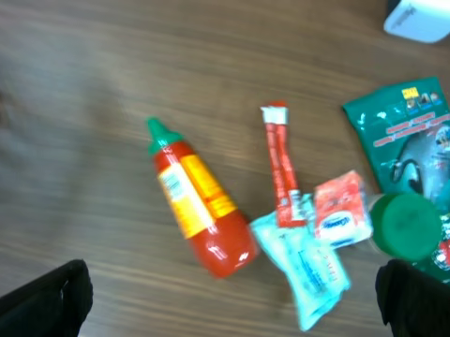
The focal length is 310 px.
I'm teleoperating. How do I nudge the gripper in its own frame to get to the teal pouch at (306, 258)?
right: 7cm, down: 16cm, forward: 18cm
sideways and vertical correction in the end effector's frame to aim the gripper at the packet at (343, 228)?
right: 10cm, down: 11cm
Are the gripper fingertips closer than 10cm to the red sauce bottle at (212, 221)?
no
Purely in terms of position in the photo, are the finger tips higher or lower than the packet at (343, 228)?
lower
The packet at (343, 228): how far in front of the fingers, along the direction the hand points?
approx. 17cm
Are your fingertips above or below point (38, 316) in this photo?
above
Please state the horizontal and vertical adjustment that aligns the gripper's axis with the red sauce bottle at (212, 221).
left: 2cm, down: 10cm
